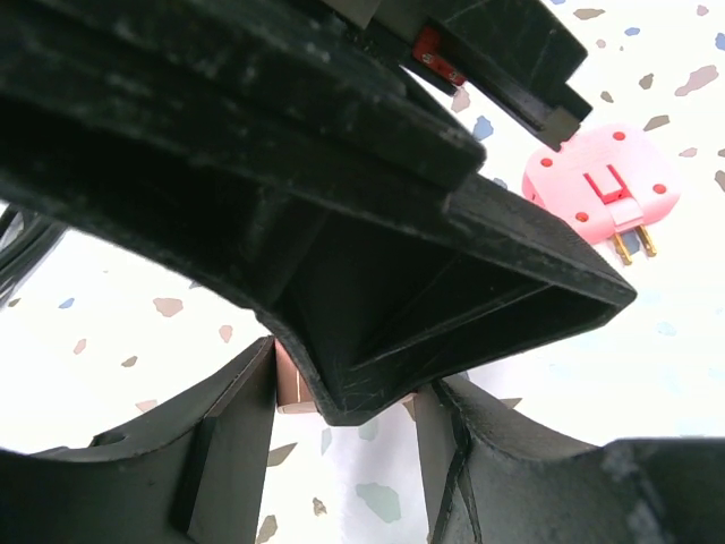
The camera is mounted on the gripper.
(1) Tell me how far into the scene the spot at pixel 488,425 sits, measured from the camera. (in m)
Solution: roughly 0.078 meters
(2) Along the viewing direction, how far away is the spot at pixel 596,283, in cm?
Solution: roughly 6.8 centimeters
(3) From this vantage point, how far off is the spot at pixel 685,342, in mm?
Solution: roughly 197 millimeters
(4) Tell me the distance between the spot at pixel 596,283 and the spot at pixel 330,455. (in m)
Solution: roughly 0.168 meters
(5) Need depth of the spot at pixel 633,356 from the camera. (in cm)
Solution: roughly 19.9 centimeters
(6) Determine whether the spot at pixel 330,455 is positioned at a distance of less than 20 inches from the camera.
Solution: yes
